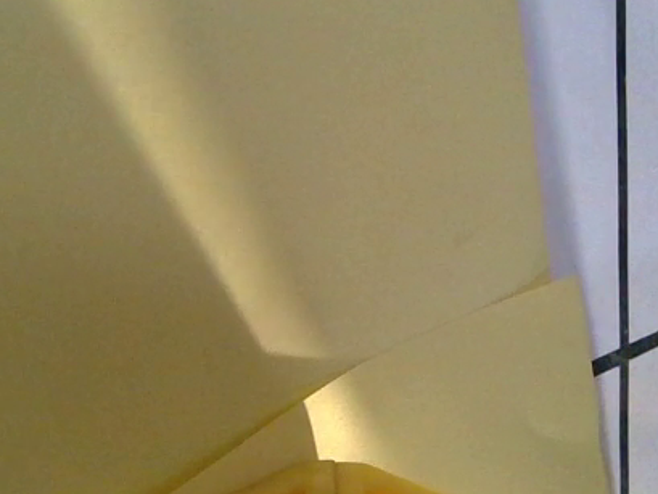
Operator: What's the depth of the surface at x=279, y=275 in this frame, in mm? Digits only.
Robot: 87
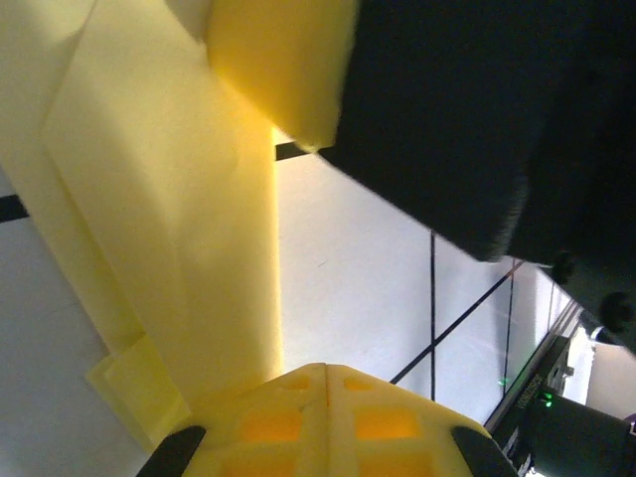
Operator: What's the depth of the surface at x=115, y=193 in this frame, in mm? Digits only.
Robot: 74
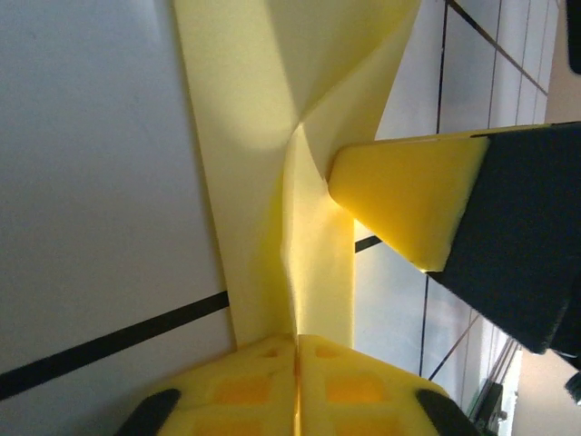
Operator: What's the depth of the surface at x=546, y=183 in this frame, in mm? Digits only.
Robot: 75
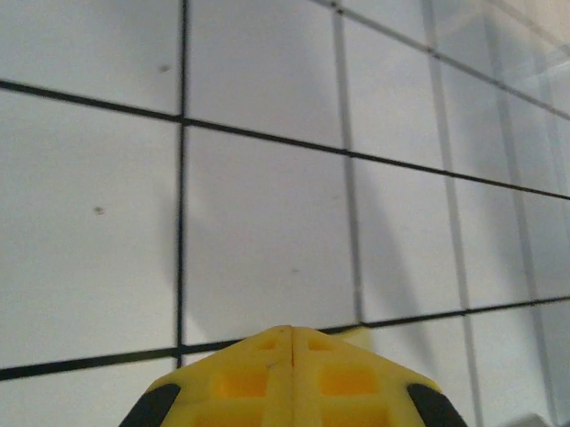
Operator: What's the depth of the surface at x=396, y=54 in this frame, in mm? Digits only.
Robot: 262
